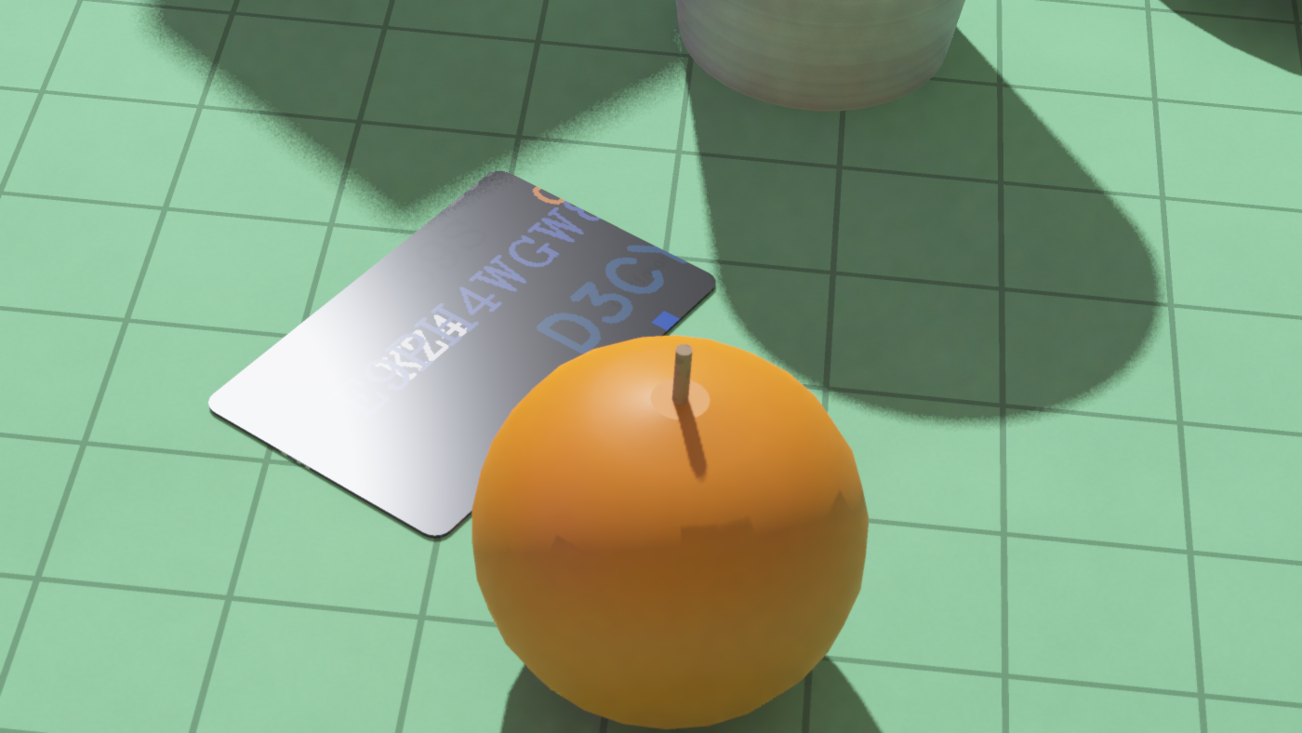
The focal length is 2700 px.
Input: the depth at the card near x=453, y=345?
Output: 49.6 centimeters
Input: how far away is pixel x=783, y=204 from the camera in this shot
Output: 53.1 centimeters
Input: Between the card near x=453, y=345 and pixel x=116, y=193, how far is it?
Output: 7.9 centimeters
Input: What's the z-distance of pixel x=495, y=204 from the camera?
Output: 52.6 centimeters
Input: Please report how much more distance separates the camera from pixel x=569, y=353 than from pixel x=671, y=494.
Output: 9.9 centimeters
